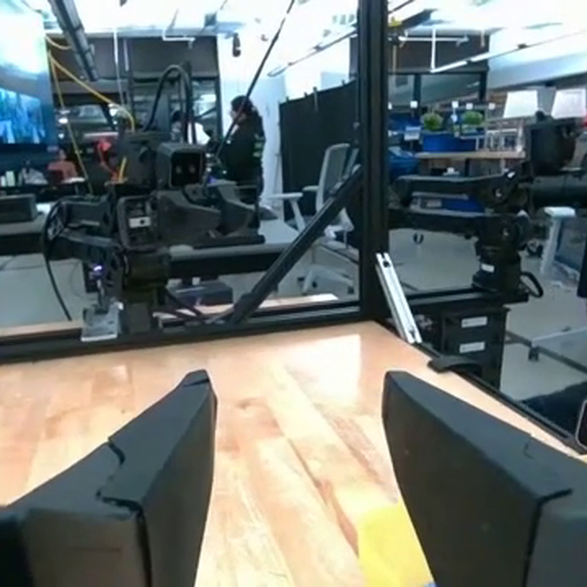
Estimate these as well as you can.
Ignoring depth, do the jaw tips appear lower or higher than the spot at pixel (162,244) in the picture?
lower
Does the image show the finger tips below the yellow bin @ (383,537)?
no
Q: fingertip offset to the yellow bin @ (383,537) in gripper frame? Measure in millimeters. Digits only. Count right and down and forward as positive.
[64, 163, 127]
